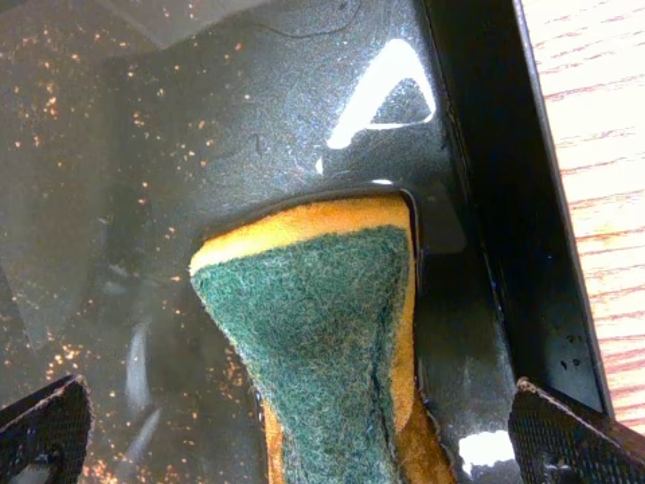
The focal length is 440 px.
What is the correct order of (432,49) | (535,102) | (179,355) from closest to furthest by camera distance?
(535,102)
(432,49)
(179,355)

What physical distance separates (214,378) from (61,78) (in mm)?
101

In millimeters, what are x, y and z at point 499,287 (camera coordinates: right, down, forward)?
(47, 12, 118)

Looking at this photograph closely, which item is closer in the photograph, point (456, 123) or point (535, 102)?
point (535, 102)

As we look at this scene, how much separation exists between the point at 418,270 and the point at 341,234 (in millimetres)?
40

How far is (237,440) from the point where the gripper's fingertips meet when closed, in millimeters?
55

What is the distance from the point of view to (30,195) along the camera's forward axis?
0.429 ft

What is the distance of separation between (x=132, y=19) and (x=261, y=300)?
9.0 cm

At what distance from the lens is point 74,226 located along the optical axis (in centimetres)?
13.1

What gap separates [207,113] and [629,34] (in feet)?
0.36

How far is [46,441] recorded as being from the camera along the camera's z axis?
76 millimetres

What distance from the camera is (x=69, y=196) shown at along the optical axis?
0.425 feet

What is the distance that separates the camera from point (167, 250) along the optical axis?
0.423 feet

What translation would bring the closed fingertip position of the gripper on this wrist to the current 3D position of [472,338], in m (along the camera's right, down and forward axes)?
(0.047, -0.008, 0.028)

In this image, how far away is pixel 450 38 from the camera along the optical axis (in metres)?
0.10

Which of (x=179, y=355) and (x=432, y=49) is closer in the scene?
(x=432, y=49)

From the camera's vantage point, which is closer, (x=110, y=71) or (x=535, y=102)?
(x=535, y=102)

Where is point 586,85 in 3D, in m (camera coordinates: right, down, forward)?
(0.067, -0.040, 0.113)

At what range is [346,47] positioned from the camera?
115mm

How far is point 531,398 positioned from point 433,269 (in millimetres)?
42

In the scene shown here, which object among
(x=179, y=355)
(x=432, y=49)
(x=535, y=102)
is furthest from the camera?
(x=179, y=355)

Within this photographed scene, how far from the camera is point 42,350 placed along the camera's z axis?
0.14 meters

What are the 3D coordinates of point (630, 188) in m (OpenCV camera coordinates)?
(0.079, -0.014, 0.115)

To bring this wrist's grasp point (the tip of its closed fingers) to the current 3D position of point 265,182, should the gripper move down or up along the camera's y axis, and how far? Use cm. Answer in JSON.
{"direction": "up", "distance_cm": 5.1}

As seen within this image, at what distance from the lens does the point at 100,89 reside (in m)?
0.12

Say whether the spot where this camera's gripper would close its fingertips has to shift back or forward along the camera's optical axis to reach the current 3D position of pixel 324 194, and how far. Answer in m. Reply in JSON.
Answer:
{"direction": "forward", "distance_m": 0.027}

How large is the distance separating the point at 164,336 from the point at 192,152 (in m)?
0.06
